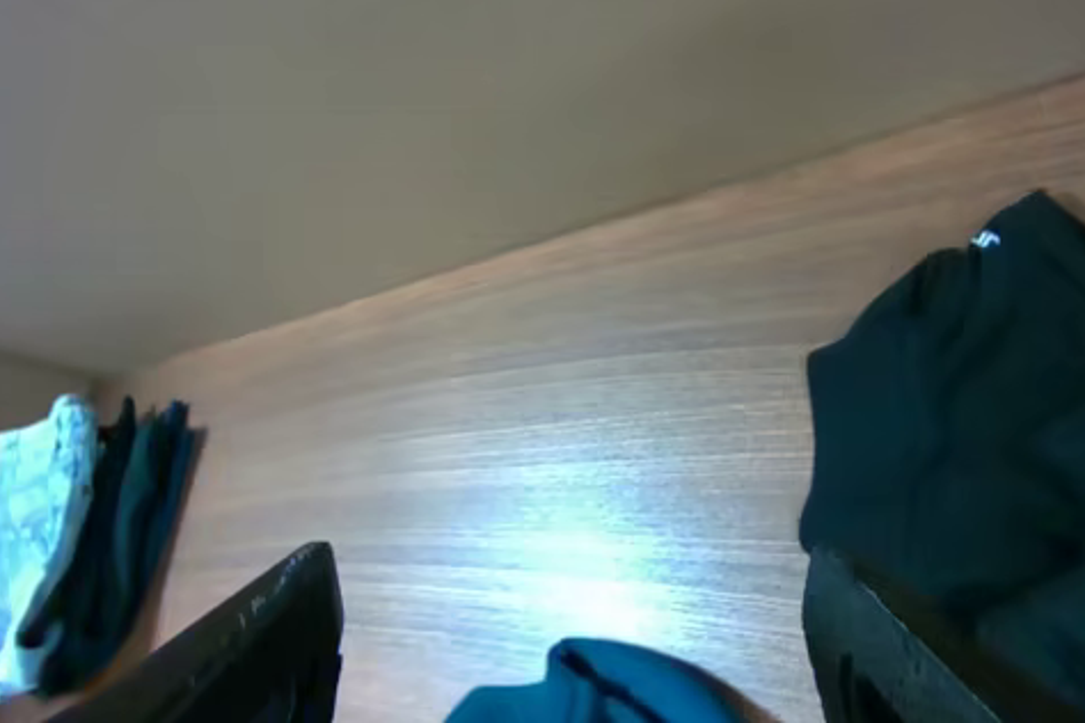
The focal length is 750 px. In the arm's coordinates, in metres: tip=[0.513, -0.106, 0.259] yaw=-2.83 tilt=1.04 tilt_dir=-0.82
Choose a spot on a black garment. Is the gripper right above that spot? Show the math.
Black garment: at (1072, 435)
Where the gripper would land: (986, 654)
Error right in the image: about 0.050 m
Error up in the image: about 0.064 m
Image right, in the arm's axes = (cos(yaw), sin(yaw)) = (cos(-2.83), sin(-2.83)) = (-0.952, -0.307)
Image up, in the arm's axes = (-sin(yaw), cos(yaw)) = (0.307, -0.952)
Move = error right * image right + error up * image up = 0.050 * (-0.952, -0.307) + 0.064 * (0.307, -0.952) = (-0.028, -0.076) m
Goal = tip + move = (0.513, -0.106) + (-0.028, -0.076) = (0.485, -0.182) m
Distance to move = sqrt((-0.028)^2 + (-0.076)^2) = 0.081 m
Lined up (within 0.02 m)? 0.081 >= 0.02, so no
